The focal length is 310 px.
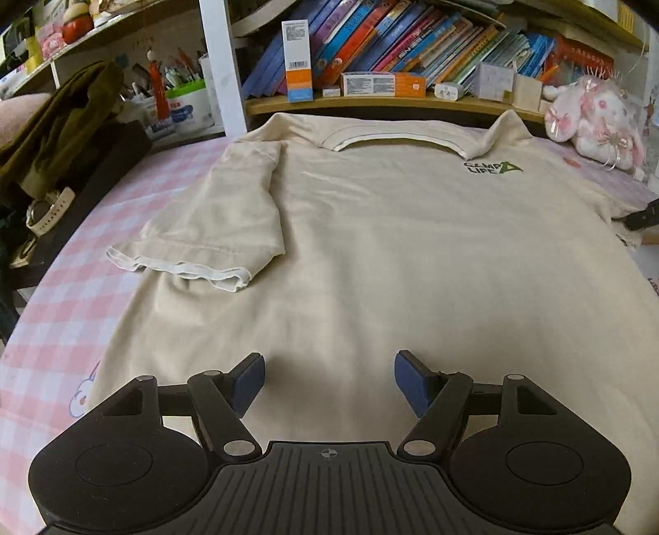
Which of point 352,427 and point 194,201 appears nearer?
point 352,427

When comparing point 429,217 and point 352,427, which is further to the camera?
point 429,217

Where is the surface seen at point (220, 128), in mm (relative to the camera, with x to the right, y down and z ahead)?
(-209, -295, 507)

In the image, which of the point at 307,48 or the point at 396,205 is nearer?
the point at 396,205

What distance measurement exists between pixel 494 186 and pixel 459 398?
0.286 meters

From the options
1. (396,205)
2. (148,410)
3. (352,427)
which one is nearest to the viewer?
(148,410)

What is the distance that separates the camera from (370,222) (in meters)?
0.249

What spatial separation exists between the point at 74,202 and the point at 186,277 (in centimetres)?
27.0

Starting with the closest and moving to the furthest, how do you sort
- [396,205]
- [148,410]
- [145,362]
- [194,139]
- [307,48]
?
[148,410] → [145,362] → [396,205] → [307,48] → [194,139]

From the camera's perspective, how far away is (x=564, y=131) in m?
0.386

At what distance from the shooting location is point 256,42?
41.9cm

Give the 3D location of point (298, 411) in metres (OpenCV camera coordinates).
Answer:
(-0.016, 0.064, 0.146)

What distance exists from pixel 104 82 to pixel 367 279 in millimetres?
444

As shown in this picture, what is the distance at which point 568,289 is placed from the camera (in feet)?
0.608

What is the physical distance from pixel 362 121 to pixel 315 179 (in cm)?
14.2

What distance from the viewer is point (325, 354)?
16.8cm

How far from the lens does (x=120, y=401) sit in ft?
0.240

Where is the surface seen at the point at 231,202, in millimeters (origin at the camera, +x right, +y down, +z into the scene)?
(-90, -74, 263)

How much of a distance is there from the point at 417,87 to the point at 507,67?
0.214 m

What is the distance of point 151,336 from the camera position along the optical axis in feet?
0.595

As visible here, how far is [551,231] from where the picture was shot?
9.13 inches

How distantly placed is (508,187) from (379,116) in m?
0.277

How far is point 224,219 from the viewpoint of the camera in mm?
245
